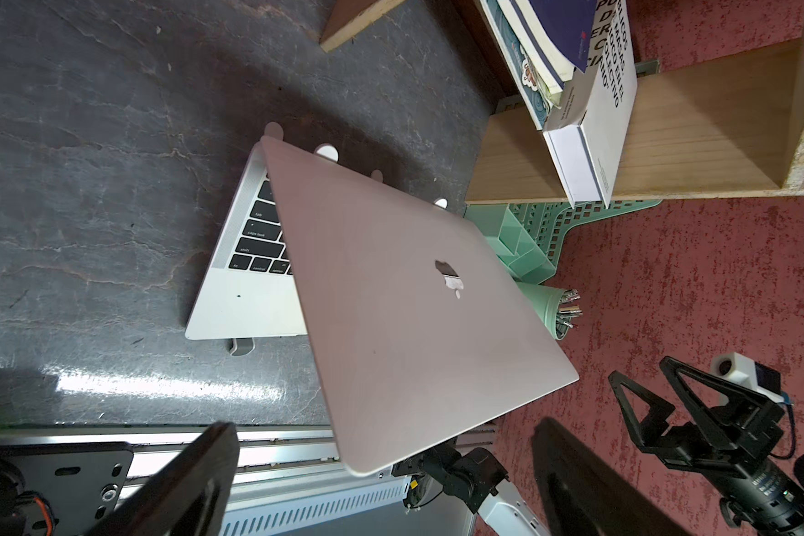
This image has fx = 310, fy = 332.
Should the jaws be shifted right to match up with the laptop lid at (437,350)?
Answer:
Yep.
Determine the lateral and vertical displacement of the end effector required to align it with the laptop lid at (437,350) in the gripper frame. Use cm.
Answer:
right 3.4 and down 4.7
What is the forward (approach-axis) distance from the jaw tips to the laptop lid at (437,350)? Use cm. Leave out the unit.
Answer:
8.6
